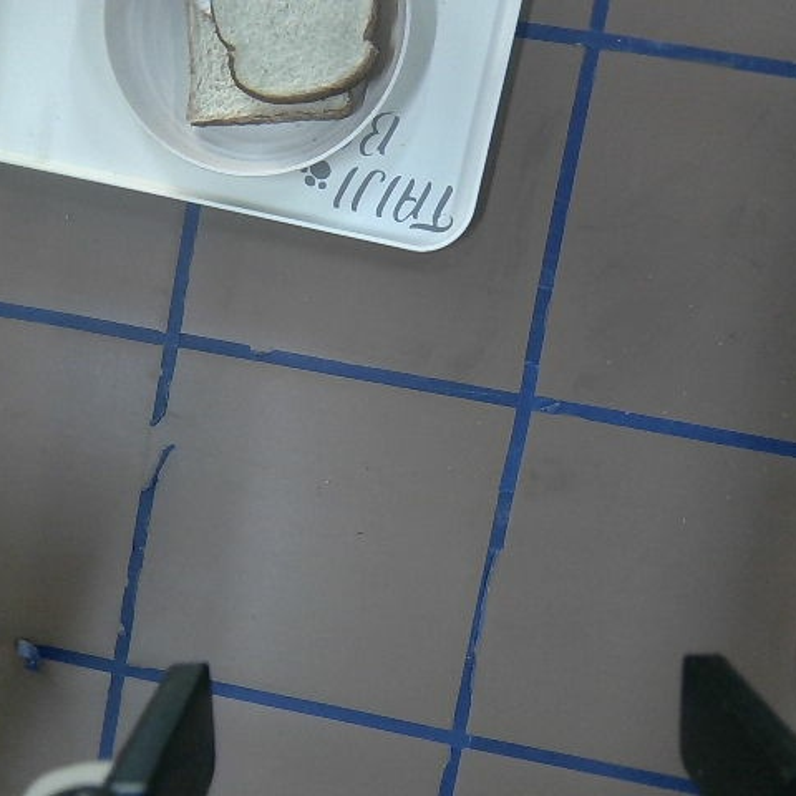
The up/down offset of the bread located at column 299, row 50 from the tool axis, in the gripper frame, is 23.5 centimetres up.
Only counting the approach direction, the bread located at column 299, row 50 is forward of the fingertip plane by 34.0 centimetres.
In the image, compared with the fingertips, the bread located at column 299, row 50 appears higher.
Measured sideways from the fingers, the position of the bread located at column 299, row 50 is 6.5 centimetres left.
